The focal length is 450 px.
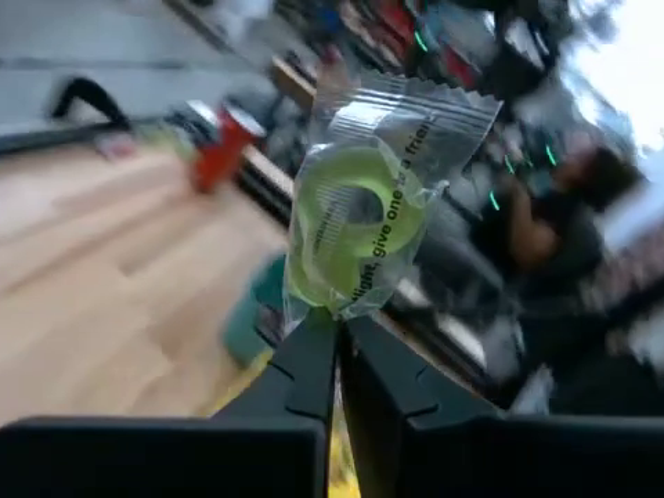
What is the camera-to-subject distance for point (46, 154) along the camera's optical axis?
0.479 meters

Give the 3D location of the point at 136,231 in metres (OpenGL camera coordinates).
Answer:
(-0.222, 0.020, -0.492)

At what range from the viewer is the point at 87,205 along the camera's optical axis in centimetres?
46.9

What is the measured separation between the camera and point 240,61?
173.18 inches

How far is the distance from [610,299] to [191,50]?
152.92 inches

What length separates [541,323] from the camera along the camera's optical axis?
0.760 meters

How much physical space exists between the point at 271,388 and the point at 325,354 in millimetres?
15

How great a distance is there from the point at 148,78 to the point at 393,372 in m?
3.211

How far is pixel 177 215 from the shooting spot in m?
0.564

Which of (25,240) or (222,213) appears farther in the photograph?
(222,213)

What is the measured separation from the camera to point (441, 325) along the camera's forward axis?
810 mm

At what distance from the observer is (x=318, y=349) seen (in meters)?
0.080

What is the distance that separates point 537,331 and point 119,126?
0.720m

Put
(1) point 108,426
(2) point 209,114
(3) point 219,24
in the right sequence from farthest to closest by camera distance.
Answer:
1. (3) point 219,24
2. (2) point 209,114
3. (1) point 108,426

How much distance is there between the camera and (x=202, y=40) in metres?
4.146

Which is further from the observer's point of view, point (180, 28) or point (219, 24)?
point (219, 24)

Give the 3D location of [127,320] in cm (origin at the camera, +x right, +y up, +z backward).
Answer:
(-19.0, -6.6, -40.2)

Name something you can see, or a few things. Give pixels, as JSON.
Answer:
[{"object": "green ring candy", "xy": [357, 220]}]
